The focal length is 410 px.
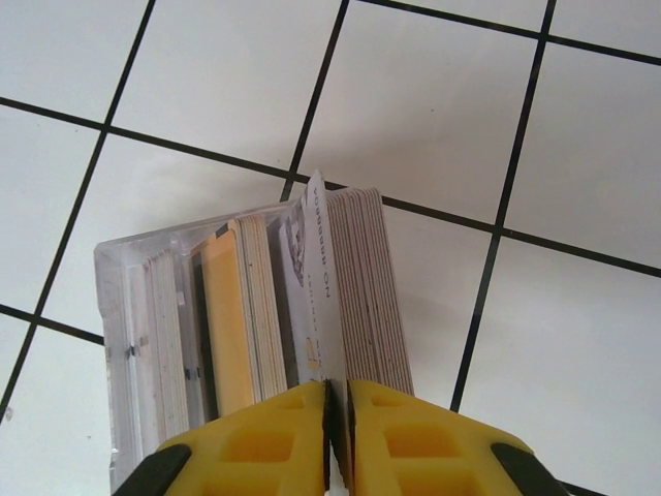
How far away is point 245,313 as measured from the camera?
0.127 m

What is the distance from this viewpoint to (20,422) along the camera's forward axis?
0.189 meters

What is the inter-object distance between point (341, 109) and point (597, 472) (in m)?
0.198

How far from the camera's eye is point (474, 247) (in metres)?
0.187

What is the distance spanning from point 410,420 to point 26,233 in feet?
0.702

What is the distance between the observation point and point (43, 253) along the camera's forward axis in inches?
7.83

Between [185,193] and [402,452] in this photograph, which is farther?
[185,193]

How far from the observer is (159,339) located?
0.466 ft

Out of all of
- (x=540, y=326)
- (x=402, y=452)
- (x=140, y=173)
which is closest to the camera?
(x=402, y=452)

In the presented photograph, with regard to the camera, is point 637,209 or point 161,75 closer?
point 637,209

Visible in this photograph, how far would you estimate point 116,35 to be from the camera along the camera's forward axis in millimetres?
212

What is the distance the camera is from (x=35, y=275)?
19.8 cm

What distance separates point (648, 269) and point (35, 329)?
0.938ft

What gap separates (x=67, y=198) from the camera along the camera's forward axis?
0.663ft

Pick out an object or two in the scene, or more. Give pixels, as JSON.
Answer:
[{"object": "clear plastic box", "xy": [134, 341]}, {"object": "single grey-white card", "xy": [315, 279]}]

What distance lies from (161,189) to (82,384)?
0.099 m

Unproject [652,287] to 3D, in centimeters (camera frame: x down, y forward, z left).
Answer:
(1.6, 18.0, -14.3)

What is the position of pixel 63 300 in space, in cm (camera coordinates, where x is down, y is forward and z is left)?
(2.3, 19.5, 12.9)
